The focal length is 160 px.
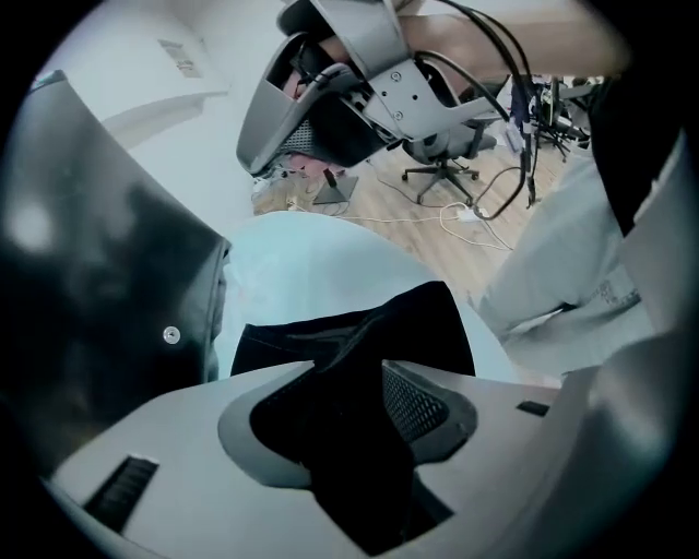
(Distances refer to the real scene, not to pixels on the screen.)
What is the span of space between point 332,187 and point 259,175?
5.580 feet

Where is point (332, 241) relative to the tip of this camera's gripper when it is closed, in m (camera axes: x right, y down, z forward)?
(-0.030, -0.104, 0.106)

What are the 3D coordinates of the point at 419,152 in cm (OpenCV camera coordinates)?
(43.2, -78.0, 81.0)

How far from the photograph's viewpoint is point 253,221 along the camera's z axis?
31.1 centimetres

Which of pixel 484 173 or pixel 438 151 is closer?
pixel 438 151

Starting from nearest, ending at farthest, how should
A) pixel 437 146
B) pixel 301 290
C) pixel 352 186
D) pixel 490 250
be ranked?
pixel 301 290
pixel 437 146
pixel 490 250
pixel 352 186

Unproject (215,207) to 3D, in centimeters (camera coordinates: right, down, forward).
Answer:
(-95.5, -51.3, 92.9)

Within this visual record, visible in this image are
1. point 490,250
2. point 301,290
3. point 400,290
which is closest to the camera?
point 400,290

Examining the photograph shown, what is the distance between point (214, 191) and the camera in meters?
0.933

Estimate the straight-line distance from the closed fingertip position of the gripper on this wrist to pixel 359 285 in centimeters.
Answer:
8.1

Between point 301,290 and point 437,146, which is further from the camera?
point 437,146

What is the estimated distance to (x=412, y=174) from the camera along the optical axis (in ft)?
4.557

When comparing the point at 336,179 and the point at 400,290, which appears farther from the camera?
the point at 336,179

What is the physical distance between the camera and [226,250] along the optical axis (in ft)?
0.894

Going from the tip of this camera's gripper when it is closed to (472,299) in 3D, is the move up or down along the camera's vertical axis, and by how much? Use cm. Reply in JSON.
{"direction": "down", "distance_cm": 6.0}

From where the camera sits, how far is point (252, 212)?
1.381 m

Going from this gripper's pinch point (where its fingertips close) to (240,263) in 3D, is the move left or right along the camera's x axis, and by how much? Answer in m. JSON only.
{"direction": "left", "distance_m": 0.196}

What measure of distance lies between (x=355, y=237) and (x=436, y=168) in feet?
4.863

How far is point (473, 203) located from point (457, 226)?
31.2 centimetres

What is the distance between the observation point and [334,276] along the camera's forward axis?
19.0cm

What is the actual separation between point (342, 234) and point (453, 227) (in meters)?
1.131

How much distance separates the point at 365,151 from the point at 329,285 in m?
0.139

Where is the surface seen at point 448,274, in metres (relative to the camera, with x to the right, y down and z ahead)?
(0.592, -0.029, 0.894)

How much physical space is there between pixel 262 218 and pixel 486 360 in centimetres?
40.0

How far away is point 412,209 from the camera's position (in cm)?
118.9

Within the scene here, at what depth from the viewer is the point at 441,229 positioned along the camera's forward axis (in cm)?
103.8

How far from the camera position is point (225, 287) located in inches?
9.55
